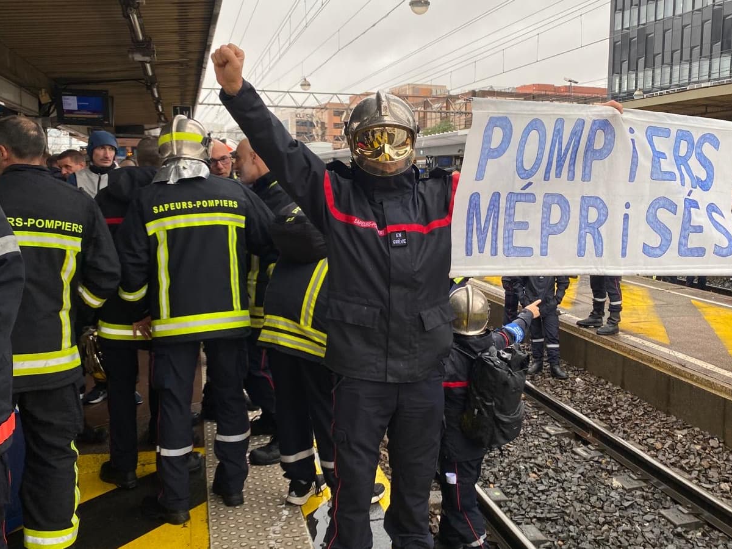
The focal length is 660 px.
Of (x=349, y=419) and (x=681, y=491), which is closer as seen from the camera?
(x=349, y=419)

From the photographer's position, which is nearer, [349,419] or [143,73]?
[349,419]

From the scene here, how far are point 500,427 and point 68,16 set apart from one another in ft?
21.9

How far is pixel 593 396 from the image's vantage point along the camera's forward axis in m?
7.93

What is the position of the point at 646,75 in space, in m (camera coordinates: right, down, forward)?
(21.90, -15.53, 50.69)

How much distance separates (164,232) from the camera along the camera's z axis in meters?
3.75

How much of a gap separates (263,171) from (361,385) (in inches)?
82.9

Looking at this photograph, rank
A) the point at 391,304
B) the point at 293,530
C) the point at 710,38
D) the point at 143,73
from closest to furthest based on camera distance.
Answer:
the point at 391,304, the point at 293,530, the point at 143,73, the point at 710,38

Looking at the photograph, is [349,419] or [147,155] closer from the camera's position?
[349,419]

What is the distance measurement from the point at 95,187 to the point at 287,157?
11.9 ft

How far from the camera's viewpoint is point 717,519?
192 inches

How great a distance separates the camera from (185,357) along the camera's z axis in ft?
12.5

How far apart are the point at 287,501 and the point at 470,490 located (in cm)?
112

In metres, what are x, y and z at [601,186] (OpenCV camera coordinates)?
(1.37, -0.51, 3.79)

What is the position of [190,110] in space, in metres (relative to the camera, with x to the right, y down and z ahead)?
(-4.36, -4.07, 16.72)

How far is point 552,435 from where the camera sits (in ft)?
22.0

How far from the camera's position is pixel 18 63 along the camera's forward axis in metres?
9.99

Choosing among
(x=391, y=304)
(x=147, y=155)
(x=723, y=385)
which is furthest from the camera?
(x=723, y=385)

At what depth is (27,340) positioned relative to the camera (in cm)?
317

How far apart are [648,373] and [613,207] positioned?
4475mm

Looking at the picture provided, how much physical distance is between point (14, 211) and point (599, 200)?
3.06 metres

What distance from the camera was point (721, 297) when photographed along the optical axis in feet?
39.0

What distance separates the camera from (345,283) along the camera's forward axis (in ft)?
9.50
